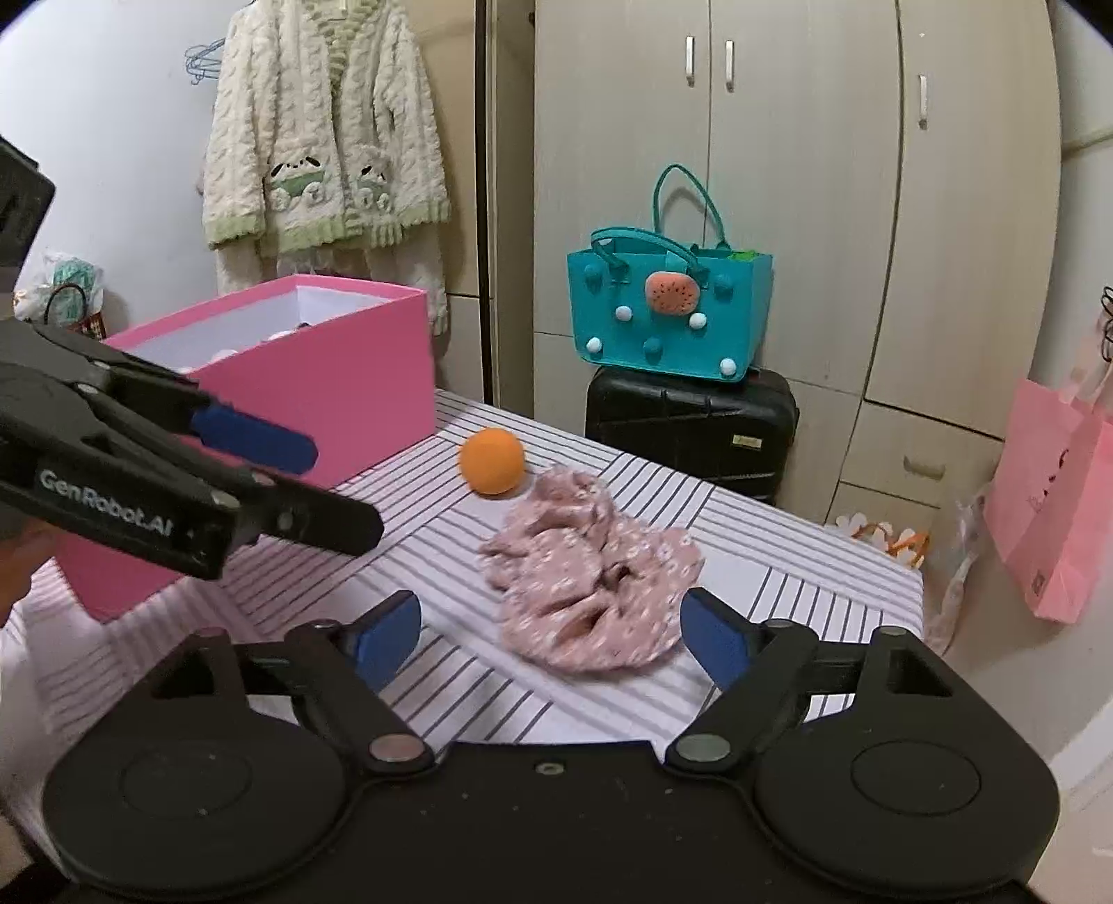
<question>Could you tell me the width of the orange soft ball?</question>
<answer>About 1.7 inches across.</answer>
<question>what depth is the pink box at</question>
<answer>It's roughly 11.8 inches from the lens.</answer>
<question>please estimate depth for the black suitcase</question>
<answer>31.8 inches.</answer>
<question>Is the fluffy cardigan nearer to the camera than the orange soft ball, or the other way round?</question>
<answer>Looks like the orange soft ball.</answer>
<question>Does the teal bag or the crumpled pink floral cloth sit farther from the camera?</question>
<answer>The more distant is the teal bag.</answer>
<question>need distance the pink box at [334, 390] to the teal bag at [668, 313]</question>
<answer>Estimated: 22.9 inches.</answer>
